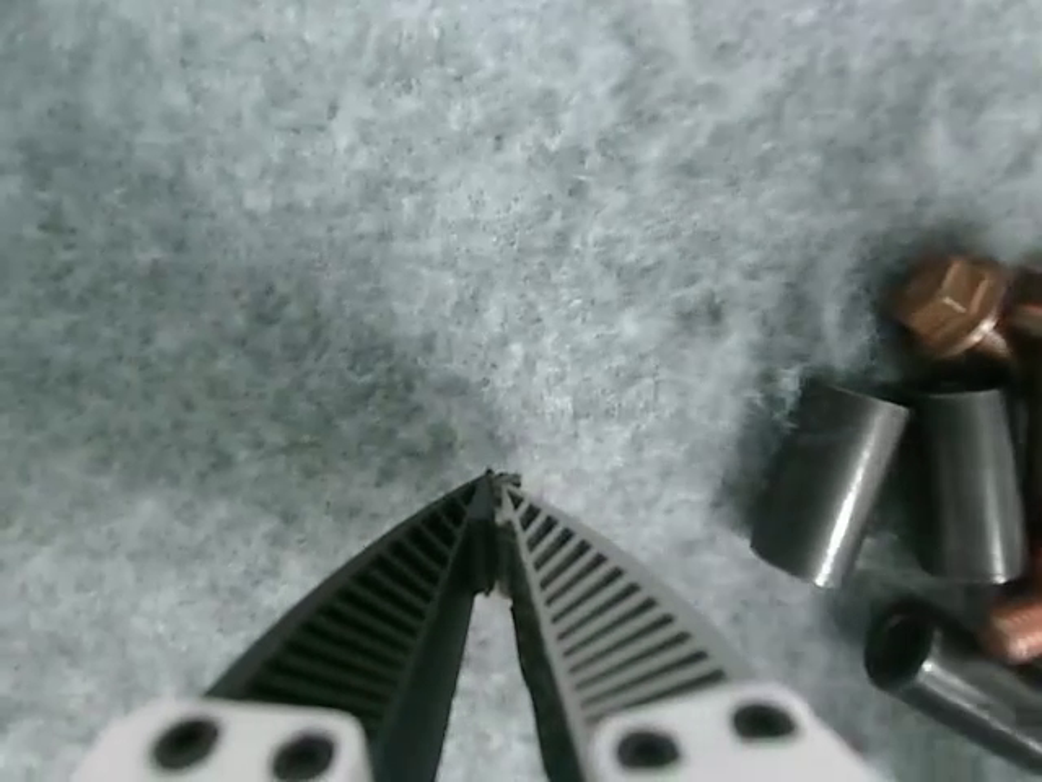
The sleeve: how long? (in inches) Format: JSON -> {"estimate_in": 1.3}
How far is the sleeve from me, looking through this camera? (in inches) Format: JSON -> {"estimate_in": 5.0}
